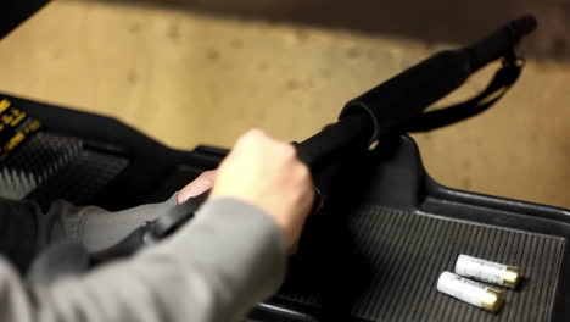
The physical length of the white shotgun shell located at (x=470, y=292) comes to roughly 62 millimetres.
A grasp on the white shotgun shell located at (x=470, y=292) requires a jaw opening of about 20 millimetres.
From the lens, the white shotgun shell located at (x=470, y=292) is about 1083 millimetres away.
